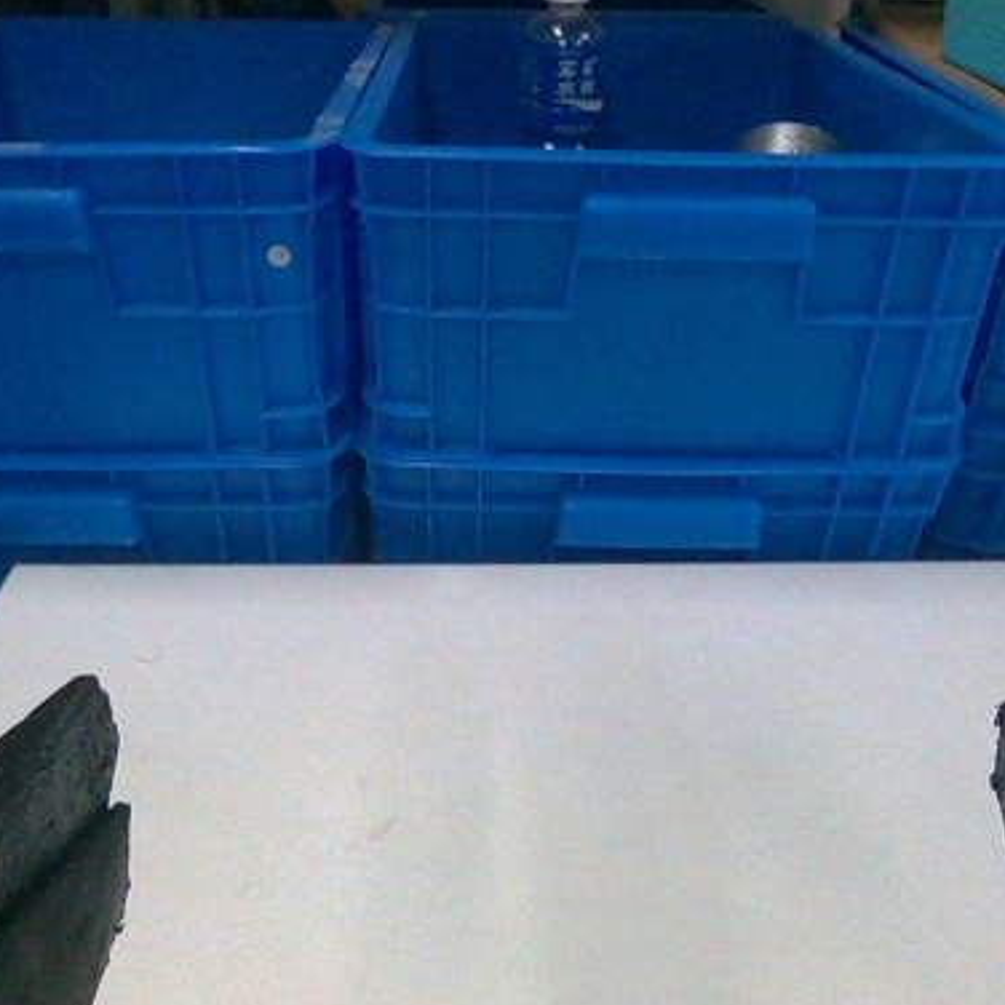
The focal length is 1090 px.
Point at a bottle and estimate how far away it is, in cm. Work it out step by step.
Pixel: (562, 41)
Edges: (525, 56), (602, 56)
Apparent size = 602 - 525 = 77 px
Physical size ≈ 5.4 cm
Distance = focal length * physical size / apparent size = 1090 * 5.4 / 77 = 76.4 cm
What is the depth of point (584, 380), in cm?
53.2
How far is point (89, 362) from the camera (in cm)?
51.6
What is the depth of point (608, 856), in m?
0.403
